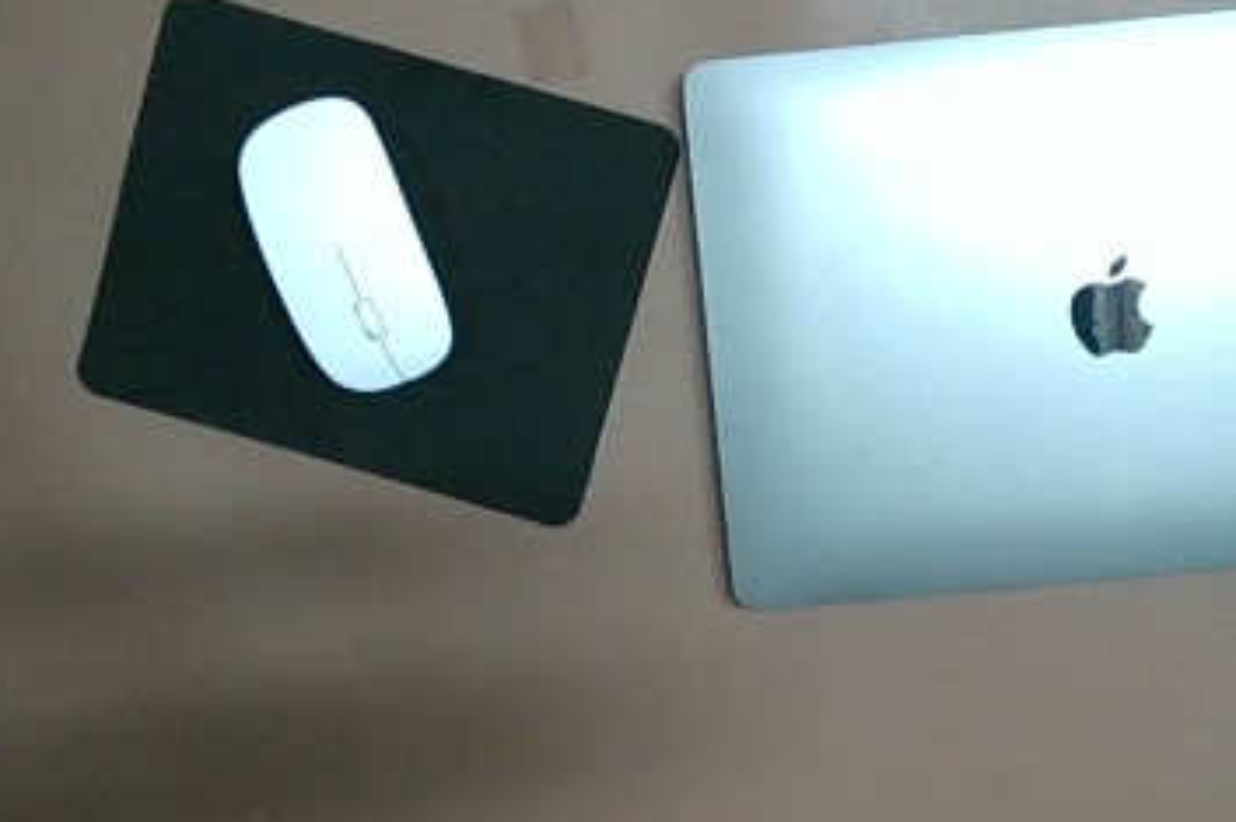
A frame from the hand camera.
Query: Does the white mouse at 344,257 have a width larger than 10 cm? Answer in JSON.
Result: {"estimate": false}
Query: Okay, and how long is the white mouse at 344,257, in cm? Answer in JSON.
Result: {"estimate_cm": 11.1}
Query: Can you tell how far the silver-grey laptop at 1139,295 is from the camera, in cm? Answer in JSON.
Result: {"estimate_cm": 51.4}
